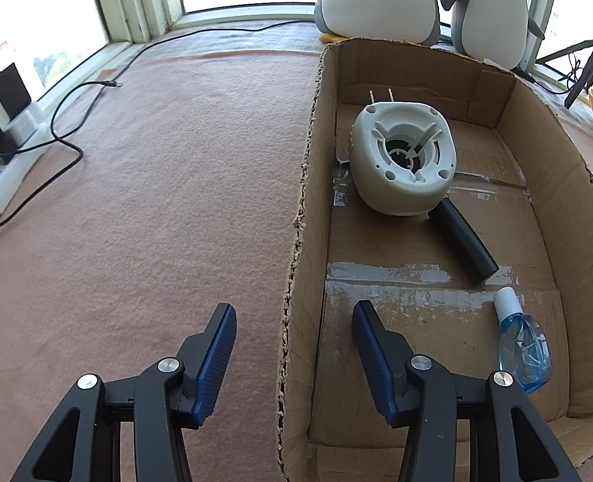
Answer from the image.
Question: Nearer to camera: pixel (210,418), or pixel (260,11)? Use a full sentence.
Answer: Between pixel (210,418) and pixel (260,11), the one more in the foreground is pixel (210,418).

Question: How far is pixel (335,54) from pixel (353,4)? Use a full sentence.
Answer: Pixel (335,54) and pixel (353,4) sit about 19.3 centimetres from each other.

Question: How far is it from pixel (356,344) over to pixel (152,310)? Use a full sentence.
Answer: Pixel (356,344) and pixel (152,310) are 10.4 centimetres apart.

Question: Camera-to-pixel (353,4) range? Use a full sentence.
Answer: The distance between the lens and pixel (353,4) is 27.1 centimetres.

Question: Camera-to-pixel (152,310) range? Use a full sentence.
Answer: The z-distance from the camera to pixel (152,310) is 13.6 centimetres.

